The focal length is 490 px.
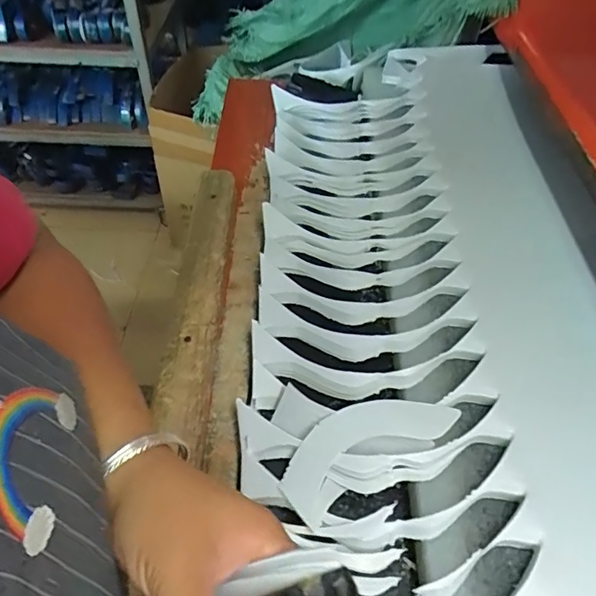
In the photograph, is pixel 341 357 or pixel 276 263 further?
pixel 276 263

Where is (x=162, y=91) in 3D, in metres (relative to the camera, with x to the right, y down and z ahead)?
(-0.471, -0.718, 1.713)

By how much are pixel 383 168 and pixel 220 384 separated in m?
0.349

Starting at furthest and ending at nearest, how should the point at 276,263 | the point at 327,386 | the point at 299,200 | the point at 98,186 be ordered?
the point at 98,186 → the point at 299,200 → the point at 276,263 → the point at 327,386

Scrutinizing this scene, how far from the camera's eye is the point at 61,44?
4.648 feet

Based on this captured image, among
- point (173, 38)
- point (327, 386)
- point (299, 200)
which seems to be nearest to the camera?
point (327, 386)

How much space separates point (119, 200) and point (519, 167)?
1.571 m

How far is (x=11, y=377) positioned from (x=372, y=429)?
263 mm

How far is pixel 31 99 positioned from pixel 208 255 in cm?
149.8

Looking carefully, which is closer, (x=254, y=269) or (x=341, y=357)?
(x=341, y=357)

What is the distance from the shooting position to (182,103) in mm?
1731

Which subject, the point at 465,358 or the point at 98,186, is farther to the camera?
the point at 98,186

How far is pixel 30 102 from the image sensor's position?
161.4 cm

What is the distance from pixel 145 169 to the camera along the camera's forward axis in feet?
5.977

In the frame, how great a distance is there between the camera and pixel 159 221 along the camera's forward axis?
73.85 inches

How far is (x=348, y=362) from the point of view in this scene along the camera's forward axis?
1.463ft

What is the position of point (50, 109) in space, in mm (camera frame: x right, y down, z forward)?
(-814, -618, 1618)

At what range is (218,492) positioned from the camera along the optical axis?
25.0 centimetres

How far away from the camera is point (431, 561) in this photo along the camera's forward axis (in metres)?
0.336

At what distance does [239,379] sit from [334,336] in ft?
0.311

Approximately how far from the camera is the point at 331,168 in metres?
0.617

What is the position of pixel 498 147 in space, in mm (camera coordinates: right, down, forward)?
(270, -203, 664)

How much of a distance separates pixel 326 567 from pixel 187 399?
0.202 meters
